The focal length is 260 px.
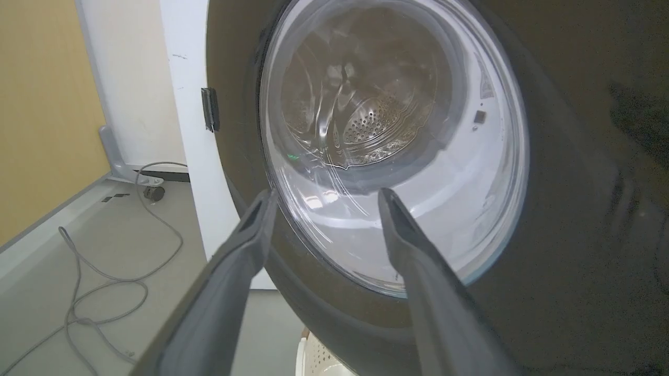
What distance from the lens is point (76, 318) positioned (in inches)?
21.57

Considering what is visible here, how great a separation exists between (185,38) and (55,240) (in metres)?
0.841

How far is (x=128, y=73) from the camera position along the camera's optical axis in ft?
2.723

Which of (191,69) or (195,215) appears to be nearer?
(191,69)

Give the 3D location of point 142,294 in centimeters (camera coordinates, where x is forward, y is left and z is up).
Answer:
(61.9, 46.7, -28.3)

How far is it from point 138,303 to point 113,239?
0.293 m

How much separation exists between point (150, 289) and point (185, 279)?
82 mm

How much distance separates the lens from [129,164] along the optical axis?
1.006 m

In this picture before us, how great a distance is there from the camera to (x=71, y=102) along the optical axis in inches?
29.57

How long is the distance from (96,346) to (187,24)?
0.655 metres

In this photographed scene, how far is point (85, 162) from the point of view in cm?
82.7

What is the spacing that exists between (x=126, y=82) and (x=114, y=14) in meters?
0.205

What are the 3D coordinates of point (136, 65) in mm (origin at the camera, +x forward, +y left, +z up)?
(818, 641, 380)

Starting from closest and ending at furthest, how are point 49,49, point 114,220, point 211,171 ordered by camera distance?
point 211,171
point 49,49
point 114,220

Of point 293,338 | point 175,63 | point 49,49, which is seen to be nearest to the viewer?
point 175,63

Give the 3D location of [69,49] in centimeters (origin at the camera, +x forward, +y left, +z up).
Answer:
(71.8, 78.1, 39.4)

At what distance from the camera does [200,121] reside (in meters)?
0.408

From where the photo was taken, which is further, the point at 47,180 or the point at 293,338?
the point at 47,180

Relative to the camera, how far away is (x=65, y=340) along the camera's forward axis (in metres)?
0.504

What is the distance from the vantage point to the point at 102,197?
0.934 m

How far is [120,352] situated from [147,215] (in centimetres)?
48.7

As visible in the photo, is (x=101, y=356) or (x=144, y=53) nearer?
(x=101, y=356)

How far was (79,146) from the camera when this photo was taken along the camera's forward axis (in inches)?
31.41
